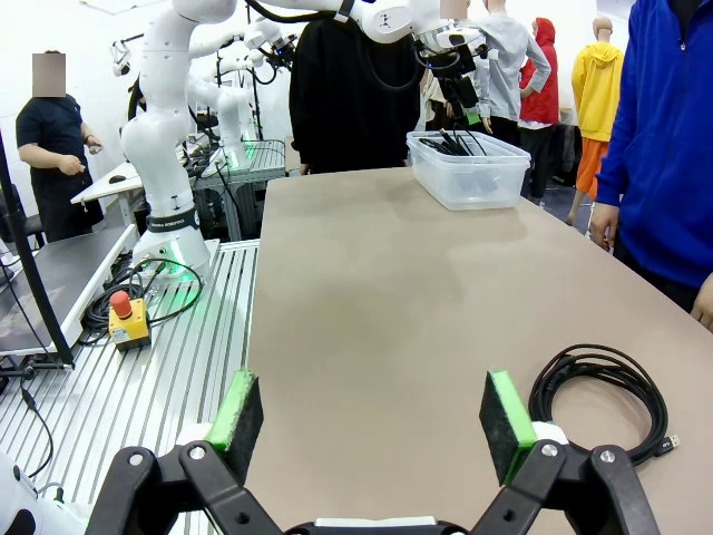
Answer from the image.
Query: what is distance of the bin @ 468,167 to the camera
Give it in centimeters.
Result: 73.7
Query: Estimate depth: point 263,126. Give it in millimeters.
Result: 3408
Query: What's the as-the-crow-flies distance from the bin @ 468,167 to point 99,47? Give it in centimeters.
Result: 351.7
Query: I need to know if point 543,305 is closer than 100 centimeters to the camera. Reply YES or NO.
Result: YES.
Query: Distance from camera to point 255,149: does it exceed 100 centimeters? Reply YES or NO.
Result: YES.
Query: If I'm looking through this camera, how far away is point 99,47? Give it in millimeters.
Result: 2515
